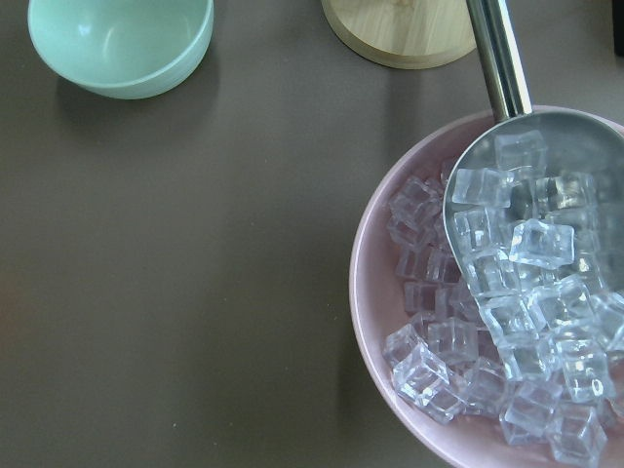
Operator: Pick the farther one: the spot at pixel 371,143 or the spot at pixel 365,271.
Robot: The spot at pixel 371,143, I'd say.
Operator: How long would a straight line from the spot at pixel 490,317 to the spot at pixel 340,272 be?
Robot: Somewhere around 120 millimetres.
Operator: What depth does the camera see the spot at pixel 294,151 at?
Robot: Roughly 354 millimetres.
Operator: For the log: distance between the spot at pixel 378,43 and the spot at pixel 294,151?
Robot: The distance is about 108 millimetres.
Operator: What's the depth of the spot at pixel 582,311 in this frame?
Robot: Roughly 236 millimetres.
